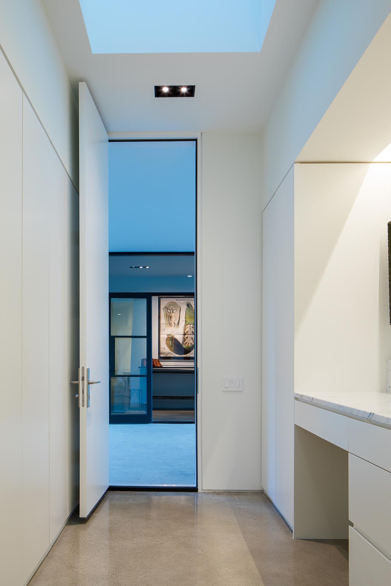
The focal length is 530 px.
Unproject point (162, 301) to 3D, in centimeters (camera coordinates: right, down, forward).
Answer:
(-60, 15, 972)

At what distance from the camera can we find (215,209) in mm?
3919

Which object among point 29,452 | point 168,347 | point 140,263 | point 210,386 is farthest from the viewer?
point 168,347

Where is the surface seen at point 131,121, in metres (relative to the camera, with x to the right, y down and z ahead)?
(-0.45, -1.22, 3.76)

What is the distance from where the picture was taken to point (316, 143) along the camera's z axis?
8.63ft

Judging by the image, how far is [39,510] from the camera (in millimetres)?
2361

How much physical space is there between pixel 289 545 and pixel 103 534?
3.26 feet

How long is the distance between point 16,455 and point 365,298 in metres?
1.93

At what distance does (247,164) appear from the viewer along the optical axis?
156 inches

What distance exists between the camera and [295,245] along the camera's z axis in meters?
2.91

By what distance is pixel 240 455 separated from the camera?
381cm

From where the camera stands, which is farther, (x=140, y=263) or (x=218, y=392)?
(x=140, y=263)

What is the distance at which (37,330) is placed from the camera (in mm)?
2360

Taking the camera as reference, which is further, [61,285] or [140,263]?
[140,263]

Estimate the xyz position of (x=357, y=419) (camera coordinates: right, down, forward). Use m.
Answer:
(0.59, 0.46, 1.95)

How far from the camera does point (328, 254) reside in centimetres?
292

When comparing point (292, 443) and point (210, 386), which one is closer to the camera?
point (292, 443)

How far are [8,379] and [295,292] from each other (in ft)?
5.23

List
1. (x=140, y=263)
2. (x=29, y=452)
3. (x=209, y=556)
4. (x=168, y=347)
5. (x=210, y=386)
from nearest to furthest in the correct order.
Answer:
(x=29, y=452) → (x=209, y=556) → (x=210, y=386) → (x=140, y=263) → (x=168, y=347)

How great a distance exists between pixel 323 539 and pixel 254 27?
276 centimetres

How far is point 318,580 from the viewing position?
92.5 inches

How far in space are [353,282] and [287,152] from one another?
843 millimetres

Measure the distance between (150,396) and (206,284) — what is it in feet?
13.6
